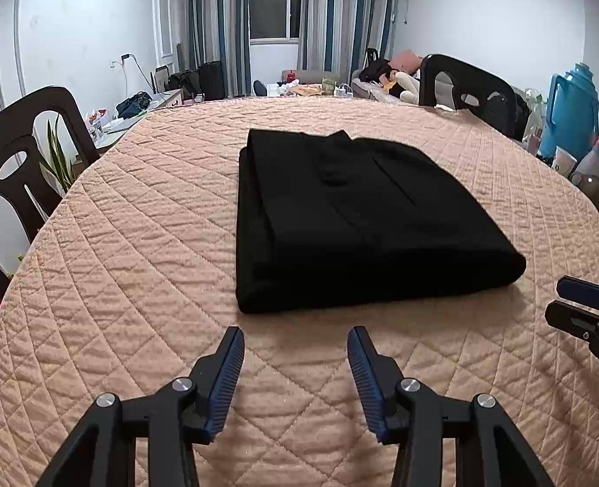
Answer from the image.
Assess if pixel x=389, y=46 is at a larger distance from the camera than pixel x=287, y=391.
yep
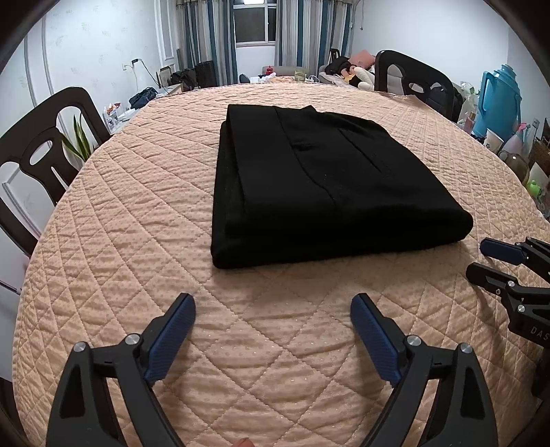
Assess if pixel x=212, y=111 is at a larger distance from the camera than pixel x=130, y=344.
yep
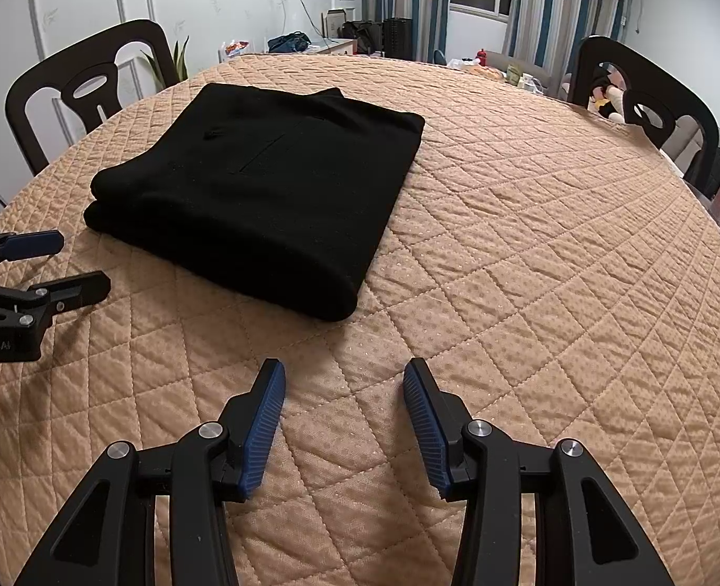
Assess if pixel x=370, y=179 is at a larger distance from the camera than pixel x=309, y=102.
nope
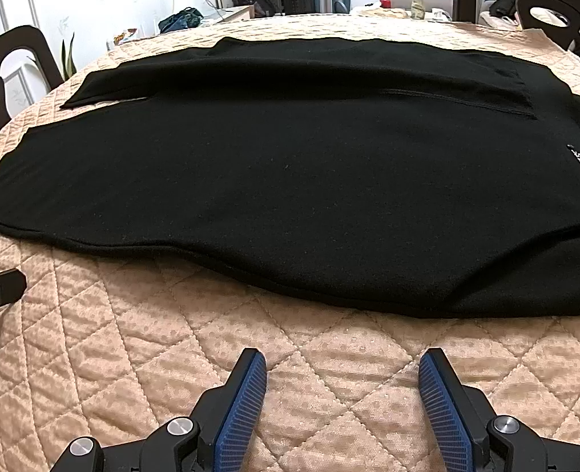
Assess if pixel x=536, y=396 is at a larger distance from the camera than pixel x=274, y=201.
nope
